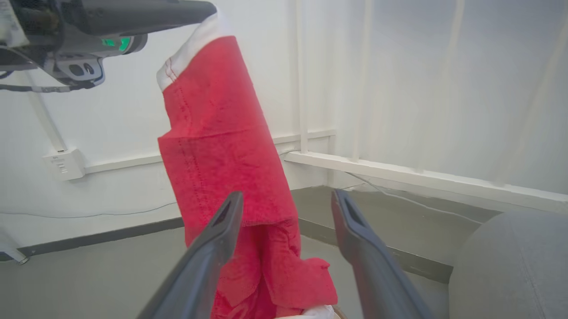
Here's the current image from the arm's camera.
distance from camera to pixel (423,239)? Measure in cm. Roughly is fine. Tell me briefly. Measured from the camera, pixel (423,239) is 70 centimetres away.
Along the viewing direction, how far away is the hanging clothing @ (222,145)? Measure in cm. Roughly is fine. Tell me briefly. In camera coordinates, the hanging clothing @ (222,145) has a depth of 16 centimetres.
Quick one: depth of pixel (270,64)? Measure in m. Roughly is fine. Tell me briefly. Pixel (270,64) has a depth from the camera of 0.76 metres.
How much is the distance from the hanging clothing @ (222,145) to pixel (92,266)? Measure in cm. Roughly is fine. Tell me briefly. The direct distance between the hanging clothing @ (222,145) and pixel (92,266) works out to 100 centimetres.
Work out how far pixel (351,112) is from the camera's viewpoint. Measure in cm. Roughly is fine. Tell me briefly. Pixel (351,112) lies at roughly 92 centimetres from the camera.
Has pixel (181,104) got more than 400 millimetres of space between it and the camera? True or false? false
